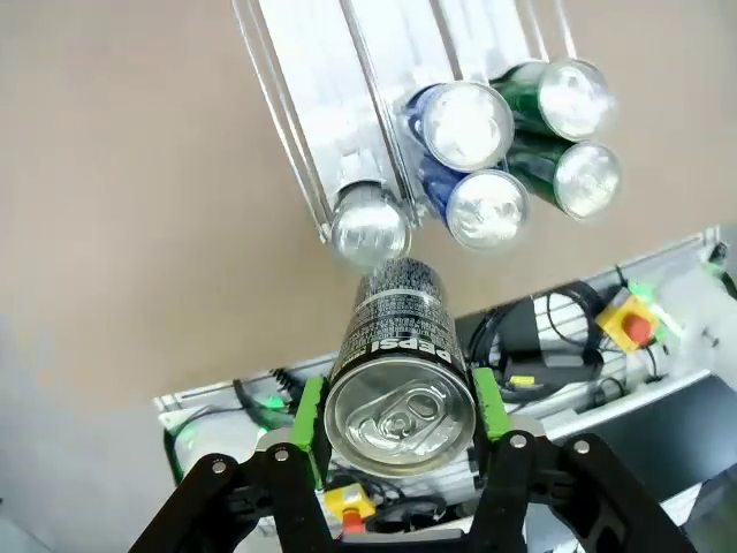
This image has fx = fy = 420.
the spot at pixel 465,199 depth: 23.7 cm
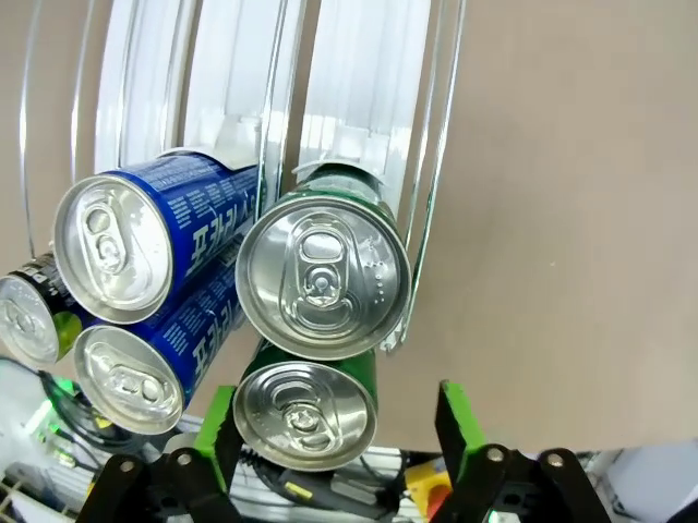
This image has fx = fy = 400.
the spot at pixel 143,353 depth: 12.5 cm
